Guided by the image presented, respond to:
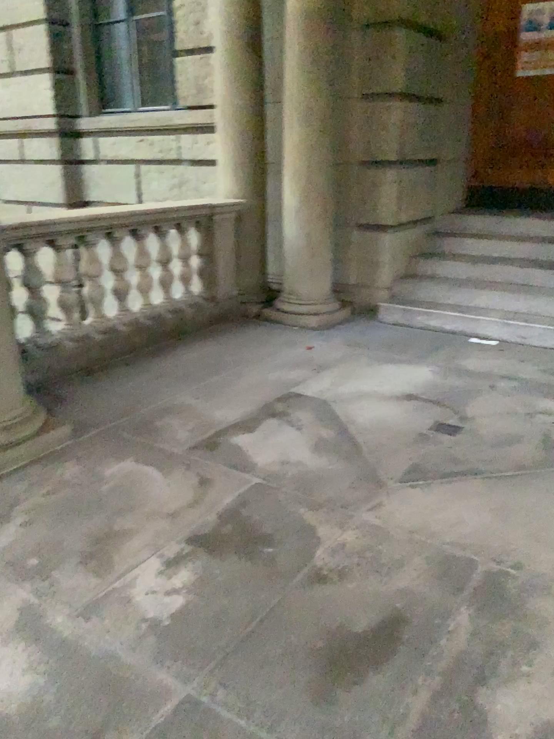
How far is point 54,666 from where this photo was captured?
1.73 meters

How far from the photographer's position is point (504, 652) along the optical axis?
5.82 ft

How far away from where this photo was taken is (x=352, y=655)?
176cm

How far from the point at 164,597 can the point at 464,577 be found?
1.01 meters

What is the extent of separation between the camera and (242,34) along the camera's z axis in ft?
15.7

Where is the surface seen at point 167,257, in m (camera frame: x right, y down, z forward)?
(-0.84, -0.81, 4.76)

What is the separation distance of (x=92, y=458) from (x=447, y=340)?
2.84 meters

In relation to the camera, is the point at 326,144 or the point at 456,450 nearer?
the point at 456,450

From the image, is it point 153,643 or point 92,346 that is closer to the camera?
point 153,643

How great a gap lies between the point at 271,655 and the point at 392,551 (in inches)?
25.9

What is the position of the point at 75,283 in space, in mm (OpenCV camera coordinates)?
(-1333, -521, 4066)

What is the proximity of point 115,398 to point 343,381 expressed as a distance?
1408 millimetres

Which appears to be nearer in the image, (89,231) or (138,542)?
(138,542)

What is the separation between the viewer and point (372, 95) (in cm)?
499

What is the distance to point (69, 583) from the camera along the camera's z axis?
2.08 metres

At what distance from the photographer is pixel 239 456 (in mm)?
2963

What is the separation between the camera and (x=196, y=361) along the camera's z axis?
13.9 ft

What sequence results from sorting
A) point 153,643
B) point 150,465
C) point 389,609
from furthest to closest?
point 150,465, point 389,609, point 153,643

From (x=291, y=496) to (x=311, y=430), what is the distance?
68 centimetres

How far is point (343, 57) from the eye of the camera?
4.72 metres

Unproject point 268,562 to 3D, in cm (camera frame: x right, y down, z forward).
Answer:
(-3, 72, 217)

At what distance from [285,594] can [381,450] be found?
3.78 feet

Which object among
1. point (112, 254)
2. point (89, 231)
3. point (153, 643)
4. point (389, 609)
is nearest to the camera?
point (153, 643)
